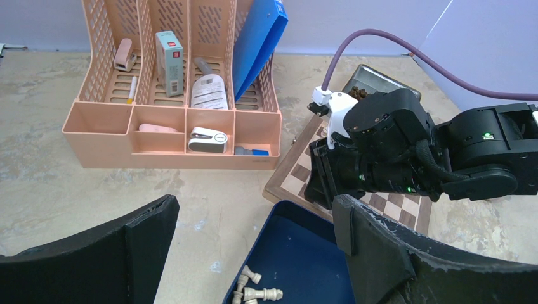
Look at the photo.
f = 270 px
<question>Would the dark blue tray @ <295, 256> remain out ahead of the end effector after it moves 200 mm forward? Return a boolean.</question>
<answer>False</answer>
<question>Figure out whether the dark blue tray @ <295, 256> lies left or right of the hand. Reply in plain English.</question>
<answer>Aligning the TCP with the dark blue tray @ <295, 256> requires a shift to the right.</answer>
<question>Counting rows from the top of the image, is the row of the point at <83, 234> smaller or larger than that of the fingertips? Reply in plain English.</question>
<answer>The row number is larger for the point at <83, 234>.</answer>
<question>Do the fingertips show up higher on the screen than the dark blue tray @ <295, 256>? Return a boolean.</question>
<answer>True.</answer>
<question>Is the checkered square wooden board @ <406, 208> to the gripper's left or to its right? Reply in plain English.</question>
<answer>The lateral correction needed for the checkered square wooden board @ <406, 208> is to the right.</answer>
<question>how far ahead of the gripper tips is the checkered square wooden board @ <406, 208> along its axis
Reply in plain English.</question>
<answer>The forward offset of the checkered square wooden board @ <406, 208> from the gripper's fingertips along the approach axis is 182 mm.</answer>
